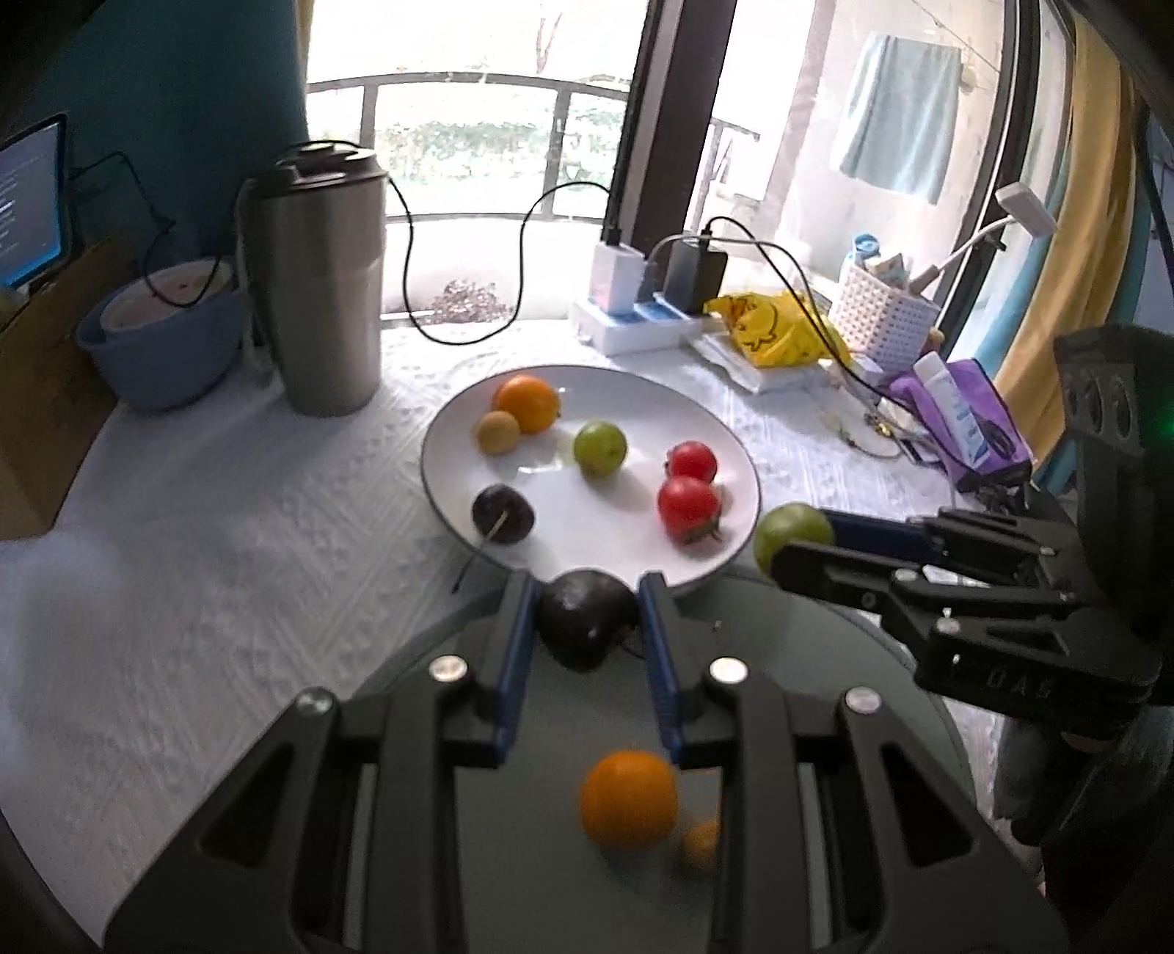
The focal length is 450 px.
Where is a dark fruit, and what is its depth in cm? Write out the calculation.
Location: (585, 618)
Edge pixels: (548, 650), (616, 577)
Apparent size = √((616 − 548)² + (650 − 577)²) = 100 px
True size ≈ 2.6 cm
Distance from the camera = focal length × true size / apparent size = 450 × 2.6 / 100 = 11.7 cm
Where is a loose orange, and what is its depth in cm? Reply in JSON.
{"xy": [629, 800], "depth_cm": 10.9}
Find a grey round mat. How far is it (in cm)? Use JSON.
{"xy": [844, 661], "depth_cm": 18.4}
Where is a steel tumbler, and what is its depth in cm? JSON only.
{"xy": [320, 279], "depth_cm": 19.8}
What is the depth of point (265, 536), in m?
0.185
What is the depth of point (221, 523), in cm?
18.2
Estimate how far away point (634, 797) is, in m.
0.110
